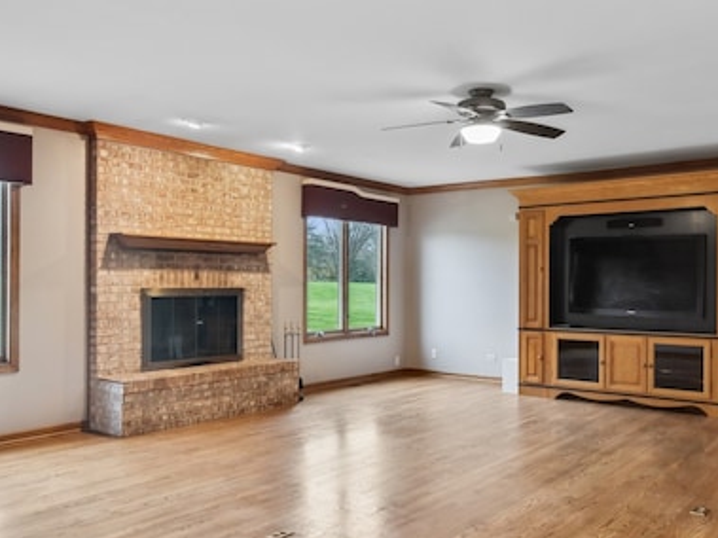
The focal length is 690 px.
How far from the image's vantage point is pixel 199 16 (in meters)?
3.60

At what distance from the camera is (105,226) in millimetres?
6122

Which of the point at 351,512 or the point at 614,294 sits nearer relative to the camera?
the point at 351,512

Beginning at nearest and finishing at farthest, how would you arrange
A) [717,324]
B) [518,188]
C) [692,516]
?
[692,516] < [717,324] < [518,188]

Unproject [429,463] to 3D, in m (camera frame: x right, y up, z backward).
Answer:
(0.50, -1.37, -4.76)

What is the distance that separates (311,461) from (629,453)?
2357mm

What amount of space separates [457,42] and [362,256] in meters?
5.34

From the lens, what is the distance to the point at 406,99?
4.97 meters

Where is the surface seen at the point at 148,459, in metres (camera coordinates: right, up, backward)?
(-1.49, -1.36, -5.02)

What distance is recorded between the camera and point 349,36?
380cm

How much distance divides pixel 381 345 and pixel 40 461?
15.8 ft

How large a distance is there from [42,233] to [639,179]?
18.2 ft

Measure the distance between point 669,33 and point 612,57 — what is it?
44 centimetres

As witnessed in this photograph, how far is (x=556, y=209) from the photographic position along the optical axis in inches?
297

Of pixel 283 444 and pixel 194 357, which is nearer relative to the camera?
pixel 283 444

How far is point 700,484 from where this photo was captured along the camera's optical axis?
4.14 m

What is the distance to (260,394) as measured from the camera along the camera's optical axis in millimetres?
6881

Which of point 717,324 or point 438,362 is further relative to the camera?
point 438,362

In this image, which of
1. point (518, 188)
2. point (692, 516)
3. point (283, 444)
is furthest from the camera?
point (518, 188)

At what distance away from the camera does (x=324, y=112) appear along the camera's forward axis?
5451mm

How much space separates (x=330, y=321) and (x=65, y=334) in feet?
10.8

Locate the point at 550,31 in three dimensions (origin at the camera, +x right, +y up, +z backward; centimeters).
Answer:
(102, 126, -361)

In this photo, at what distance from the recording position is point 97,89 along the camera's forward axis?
16.4ft
